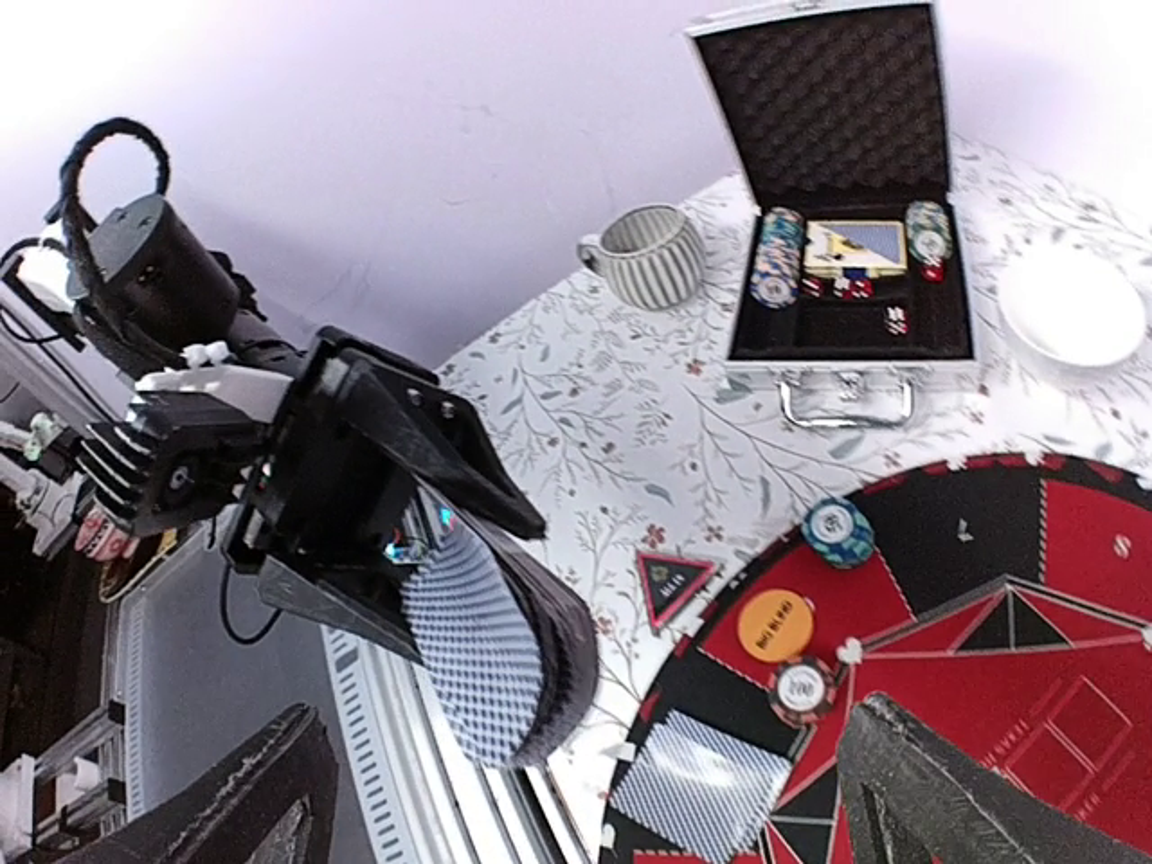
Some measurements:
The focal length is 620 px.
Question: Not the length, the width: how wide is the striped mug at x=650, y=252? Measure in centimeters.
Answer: 9.7 cm

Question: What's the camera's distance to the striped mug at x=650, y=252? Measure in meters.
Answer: 0.526 m

